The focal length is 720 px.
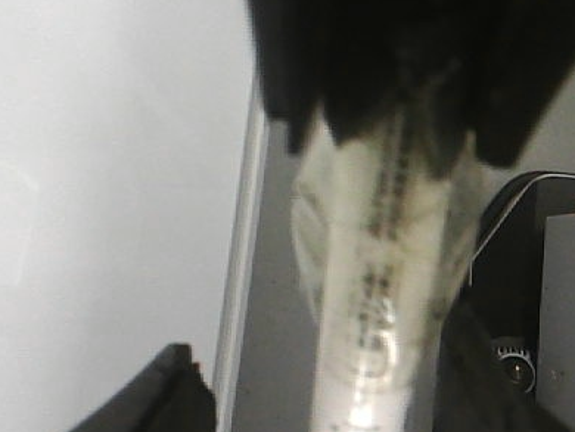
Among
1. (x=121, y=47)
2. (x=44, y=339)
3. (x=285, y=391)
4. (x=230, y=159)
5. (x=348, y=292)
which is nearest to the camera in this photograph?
(x=348, y=292)

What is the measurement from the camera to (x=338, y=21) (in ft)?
0.252

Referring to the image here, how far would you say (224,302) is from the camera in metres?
0.377

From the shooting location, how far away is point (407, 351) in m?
0.108

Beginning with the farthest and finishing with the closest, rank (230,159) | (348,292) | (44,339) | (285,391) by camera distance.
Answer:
1. (285,391)
2. (230,159)
3. (44,339)
4. (348,292)

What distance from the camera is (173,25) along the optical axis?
13.67 inches

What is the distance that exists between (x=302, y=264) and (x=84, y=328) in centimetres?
21.8

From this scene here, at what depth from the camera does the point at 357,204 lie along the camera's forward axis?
96 mm

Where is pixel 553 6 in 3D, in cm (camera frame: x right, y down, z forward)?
(2.5, -2.0, 6.7)

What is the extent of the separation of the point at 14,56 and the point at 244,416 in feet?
2.758

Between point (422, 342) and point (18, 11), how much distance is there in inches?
9.23

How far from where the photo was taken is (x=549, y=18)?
0.225 feet

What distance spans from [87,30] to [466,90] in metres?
0.257

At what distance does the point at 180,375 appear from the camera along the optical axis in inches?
4.68

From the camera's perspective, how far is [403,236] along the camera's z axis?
97mm

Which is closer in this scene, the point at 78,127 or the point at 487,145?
the point at 487,145

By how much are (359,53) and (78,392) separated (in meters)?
0.263

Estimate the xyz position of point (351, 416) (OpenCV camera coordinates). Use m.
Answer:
(0.010, 0.032, 0.113)

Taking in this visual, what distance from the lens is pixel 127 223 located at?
0.326 m

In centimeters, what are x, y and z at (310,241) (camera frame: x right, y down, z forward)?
(0.3, 0.4, 10.7)

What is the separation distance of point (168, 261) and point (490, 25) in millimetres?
285

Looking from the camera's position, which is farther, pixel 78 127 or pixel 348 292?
pixel 78 127

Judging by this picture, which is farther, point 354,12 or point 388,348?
point 388,348
